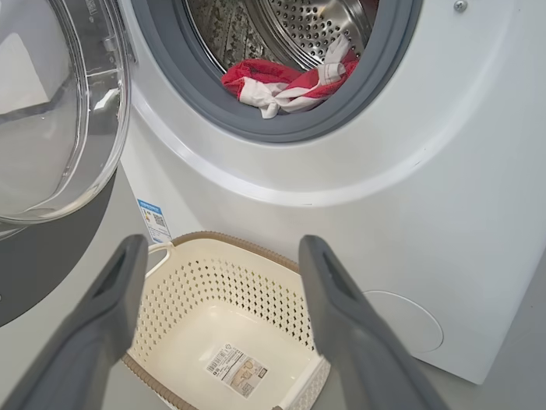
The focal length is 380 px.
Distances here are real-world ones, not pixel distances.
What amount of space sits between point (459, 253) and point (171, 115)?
0.361 metres

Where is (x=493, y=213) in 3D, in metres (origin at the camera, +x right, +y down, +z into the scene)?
(0.174, 0.007, 0.335)

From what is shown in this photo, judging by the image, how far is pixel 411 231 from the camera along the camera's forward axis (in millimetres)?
387

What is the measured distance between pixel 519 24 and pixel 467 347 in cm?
32.5

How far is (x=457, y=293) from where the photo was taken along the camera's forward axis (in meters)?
0.403

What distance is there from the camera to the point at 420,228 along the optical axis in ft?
1.247

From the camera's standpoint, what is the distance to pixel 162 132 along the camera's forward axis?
1.665ft

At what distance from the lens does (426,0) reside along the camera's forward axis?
0.928ft

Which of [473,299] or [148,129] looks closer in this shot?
[473,299]

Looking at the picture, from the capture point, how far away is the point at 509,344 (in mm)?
519

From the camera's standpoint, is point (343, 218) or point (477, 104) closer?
point (477, 104)

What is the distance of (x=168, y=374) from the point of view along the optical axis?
520mm

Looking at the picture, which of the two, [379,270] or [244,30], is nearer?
[379,270]

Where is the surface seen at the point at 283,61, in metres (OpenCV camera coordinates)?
(0.018, -0.241, 0.644)

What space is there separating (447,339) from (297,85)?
1.063 feet

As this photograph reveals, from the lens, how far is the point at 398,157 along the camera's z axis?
36.1 centimetres

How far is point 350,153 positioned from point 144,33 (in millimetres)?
278

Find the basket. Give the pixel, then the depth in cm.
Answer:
[181,402], 36.2 cm
